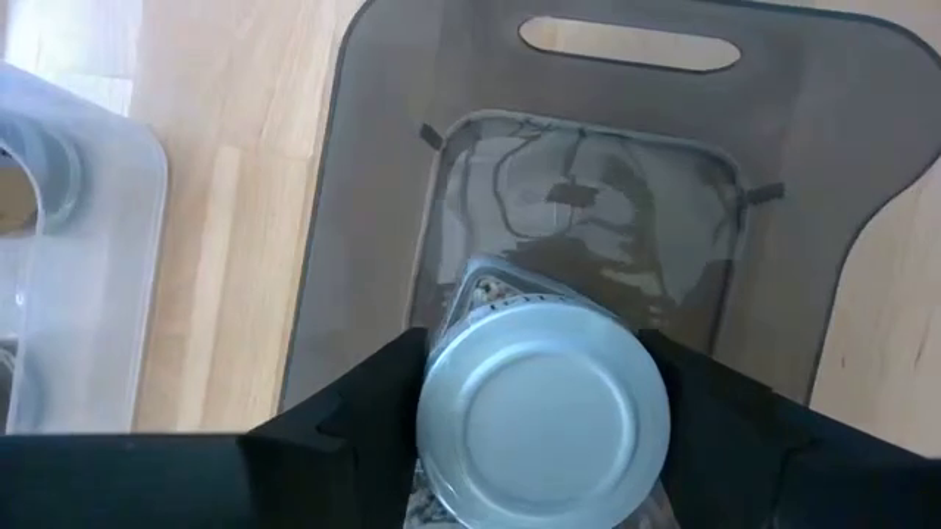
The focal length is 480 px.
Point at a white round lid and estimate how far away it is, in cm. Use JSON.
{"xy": [544, 409], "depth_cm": 6.5}
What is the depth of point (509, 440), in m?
0.064
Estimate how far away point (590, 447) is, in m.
0.065
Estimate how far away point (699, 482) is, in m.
0.077
